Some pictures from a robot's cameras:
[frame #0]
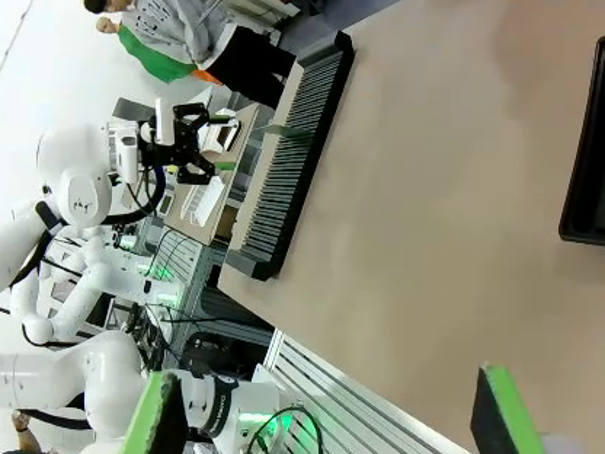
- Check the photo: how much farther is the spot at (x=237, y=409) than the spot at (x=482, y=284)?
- Approx. 50.2 cm
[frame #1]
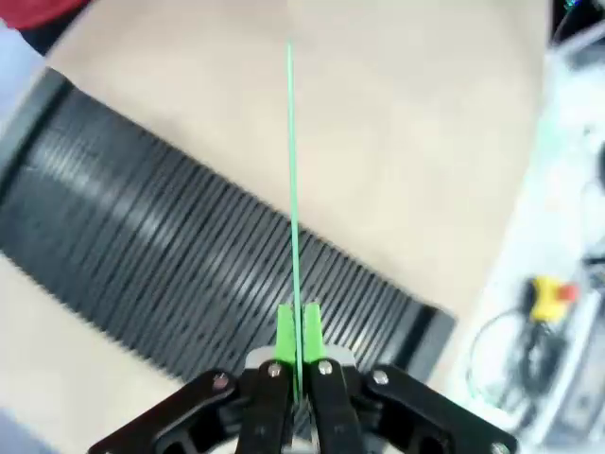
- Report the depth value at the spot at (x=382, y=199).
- Approx. 35.1 cm
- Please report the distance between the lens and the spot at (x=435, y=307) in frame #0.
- Approx. 54.3 cm
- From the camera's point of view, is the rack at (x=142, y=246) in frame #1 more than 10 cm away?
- Yep
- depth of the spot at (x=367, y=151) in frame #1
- Approx. 35.0 cm
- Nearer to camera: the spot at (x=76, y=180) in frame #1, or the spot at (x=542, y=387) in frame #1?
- The spot at (x=76, y=180) in frame #1
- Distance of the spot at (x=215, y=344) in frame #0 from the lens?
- Approx. 244.1 cm
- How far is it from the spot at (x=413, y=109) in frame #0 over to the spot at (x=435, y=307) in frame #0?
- Approx. 29.9 cm
